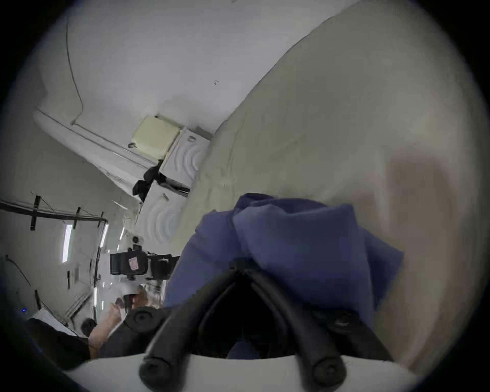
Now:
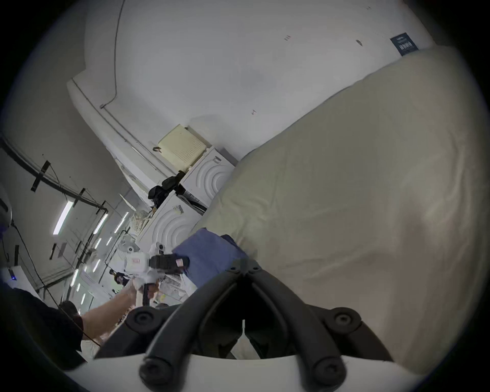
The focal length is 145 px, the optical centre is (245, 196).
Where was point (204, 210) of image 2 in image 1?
[188, 191]
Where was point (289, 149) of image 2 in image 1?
[249, 107]
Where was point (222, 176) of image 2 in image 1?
[200, 154]
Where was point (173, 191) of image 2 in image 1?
[154, 181]
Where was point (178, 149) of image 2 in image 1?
[152, 139]
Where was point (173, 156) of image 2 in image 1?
[150, 148]
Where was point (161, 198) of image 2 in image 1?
[145, 192]
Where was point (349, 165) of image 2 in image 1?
[296, 97]
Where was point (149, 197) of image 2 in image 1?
[134, 193]
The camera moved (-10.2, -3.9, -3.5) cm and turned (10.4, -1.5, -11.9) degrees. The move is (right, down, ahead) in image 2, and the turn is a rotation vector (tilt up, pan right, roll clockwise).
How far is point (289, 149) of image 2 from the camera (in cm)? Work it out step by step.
Same point in image 1: (249, 107)
Lens distortion: too large to triangulate
Estimated depth ≈ 60.3 cm
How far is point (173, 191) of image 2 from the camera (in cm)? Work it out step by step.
Same point in image 1: (154, 181)
Lens distortion: too large to triangulate
Estimated depth ≈ 116.0 cm
